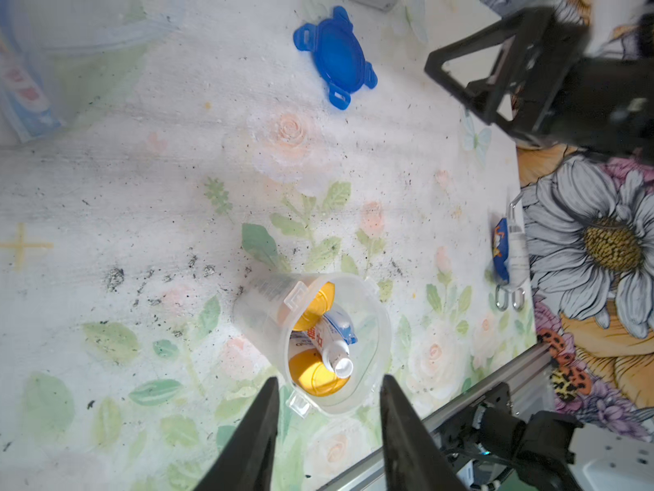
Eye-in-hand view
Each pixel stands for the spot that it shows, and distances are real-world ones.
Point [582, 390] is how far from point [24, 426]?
Close to 35.1 inches.
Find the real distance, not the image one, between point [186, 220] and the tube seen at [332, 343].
approx 7.0 inches
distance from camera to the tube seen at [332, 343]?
Maybe 6.5 inches.
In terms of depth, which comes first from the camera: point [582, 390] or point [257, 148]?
Point [257, 148] is closer to the camera.
